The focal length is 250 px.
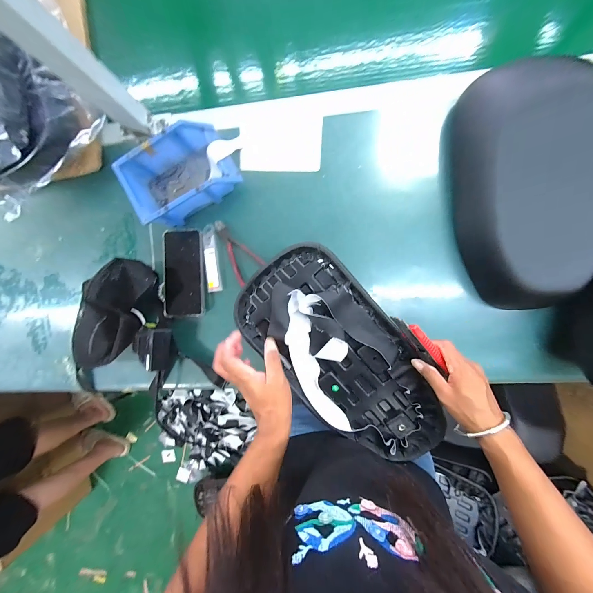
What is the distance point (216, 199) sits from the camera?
0.48 m

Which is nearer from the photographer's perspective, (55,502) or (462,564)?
(462,564)

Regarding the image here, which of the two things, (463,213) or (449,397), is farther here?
(463,213)

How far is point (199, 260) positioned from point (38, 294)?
403 mm

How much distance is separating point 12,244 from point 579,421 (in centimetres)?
153.0

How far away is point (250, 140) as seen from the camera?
1.601 feet

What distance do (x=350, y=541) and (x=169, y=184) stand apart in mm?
574

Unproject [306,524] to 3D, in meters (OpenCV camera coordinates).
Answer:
(0.008, 0.169, 0.188)

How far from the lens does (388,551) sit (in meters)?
0.16

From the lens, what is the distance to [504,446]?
283 millimetres

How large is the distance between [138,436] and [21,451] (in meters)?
0.53

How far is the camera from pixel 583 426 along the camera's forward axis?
73.8 cm

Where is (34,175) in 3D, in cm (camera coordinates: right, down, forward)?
(-47.0, -21.6, 45.5)

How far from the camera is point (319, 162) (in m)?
0.47

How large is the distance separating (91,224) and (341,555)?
2.249 feet

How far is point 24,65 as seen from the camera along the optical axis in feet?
1.41

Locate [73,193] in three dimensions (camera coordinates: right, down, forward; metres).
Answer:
(-0.472, -0.218, 0.538)

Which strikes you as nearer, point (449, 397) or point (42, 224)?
point (449, 397)

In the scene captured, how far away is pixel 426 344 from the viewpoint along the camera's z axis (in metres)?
0.33

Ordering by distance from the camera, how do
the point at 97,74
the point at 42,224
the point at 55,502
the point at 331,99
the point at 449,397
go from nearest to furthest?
the point at 449,397
the point at 97,74
the point at 331,99
the point at 42,224
the point at 55,502

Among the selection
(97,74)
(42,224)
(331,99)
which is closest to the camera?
(97,74)

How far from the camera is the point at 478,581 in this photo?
0.14 metres

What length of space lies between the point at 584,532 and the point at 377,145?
556 millimetres
